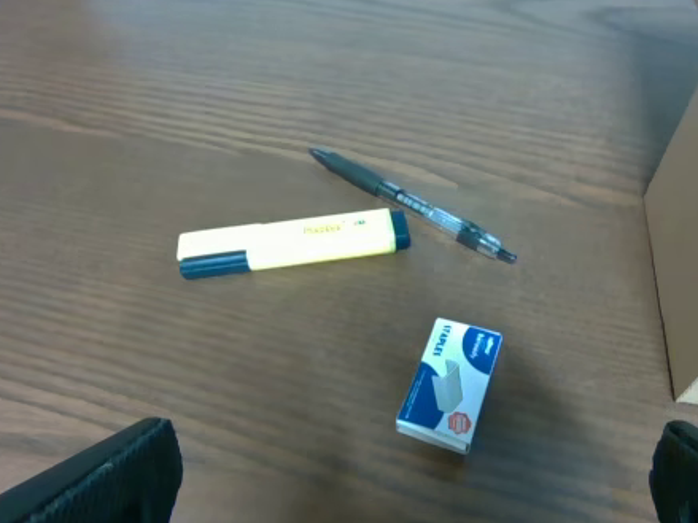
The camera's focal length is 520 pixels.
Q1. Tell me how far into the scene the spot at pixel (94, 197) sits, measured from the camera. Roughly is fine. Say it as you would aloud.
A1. Thirty-two centimetres.

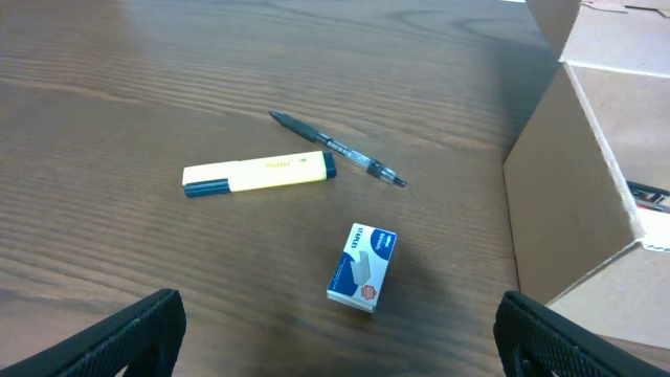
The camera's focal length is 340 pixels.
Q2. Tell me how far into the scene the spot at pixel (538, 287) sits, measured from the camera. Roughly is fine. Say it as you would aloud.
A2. Nineteen centimetres.

